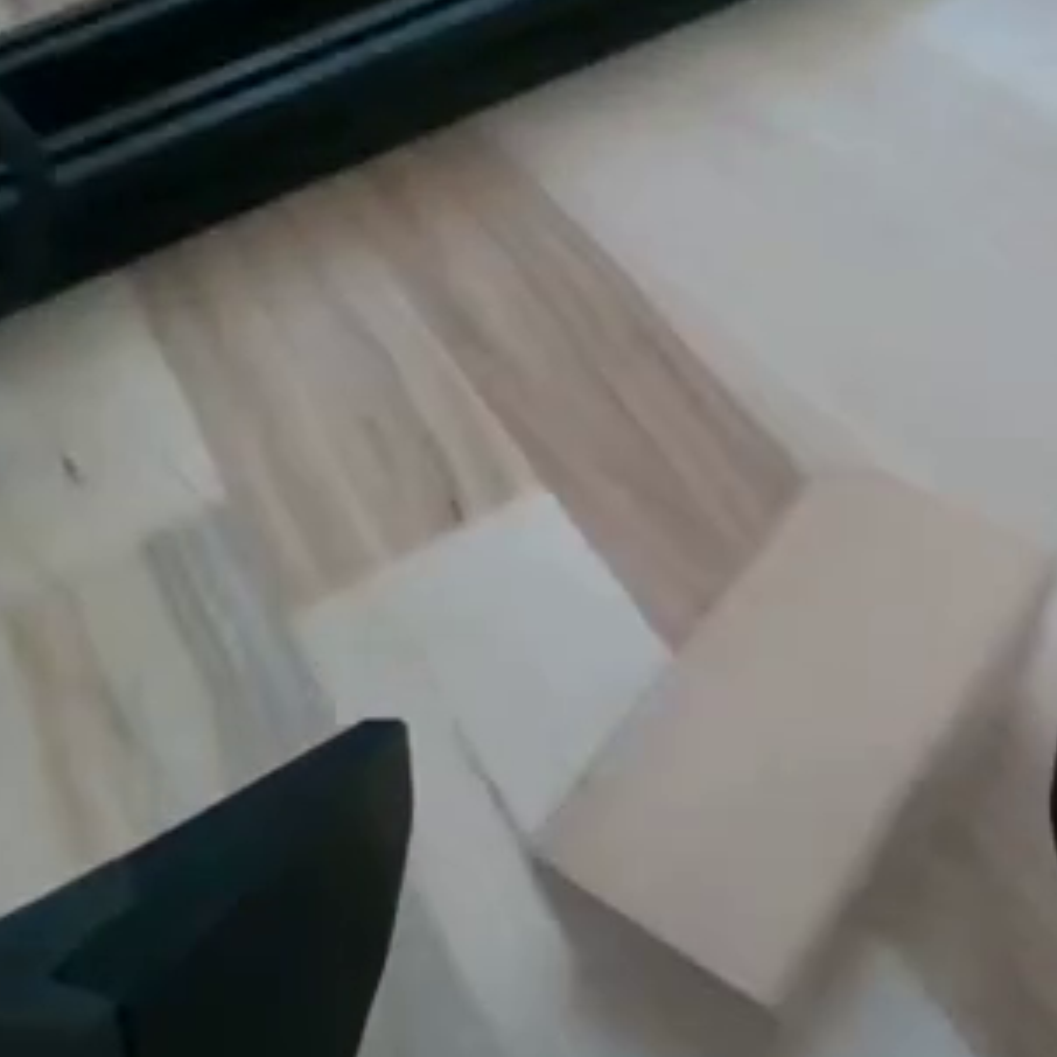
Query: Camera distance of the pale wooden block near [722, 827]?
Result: 10.9 cm
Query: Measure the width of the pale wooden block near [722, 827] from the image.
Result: 2.7 cm
